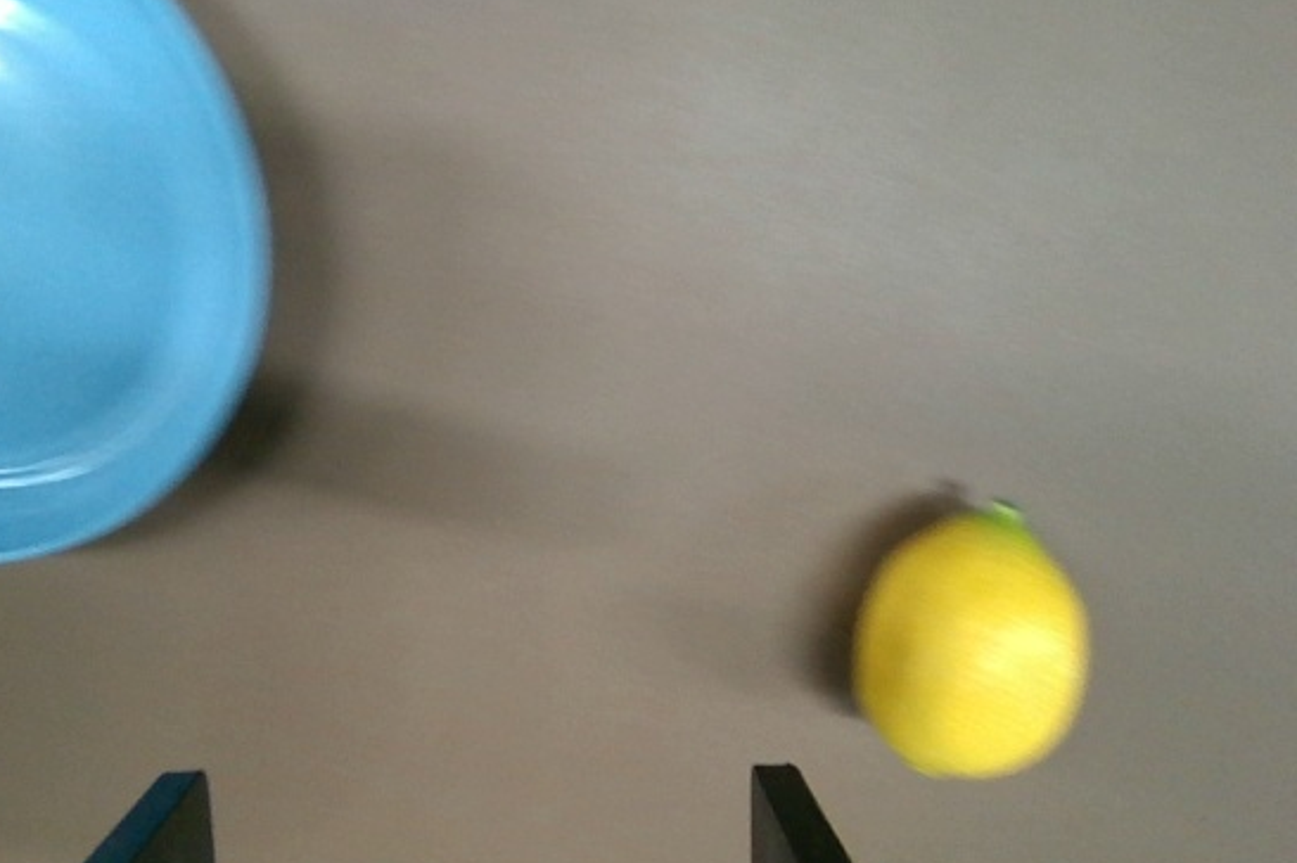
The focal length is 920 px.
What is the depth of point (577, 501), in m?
0.306
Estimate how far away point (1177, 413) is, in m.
0.307
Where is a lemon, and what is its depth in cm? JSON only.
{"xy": [973, 648], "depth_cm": 26.9}
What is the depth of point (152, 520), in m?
0.302
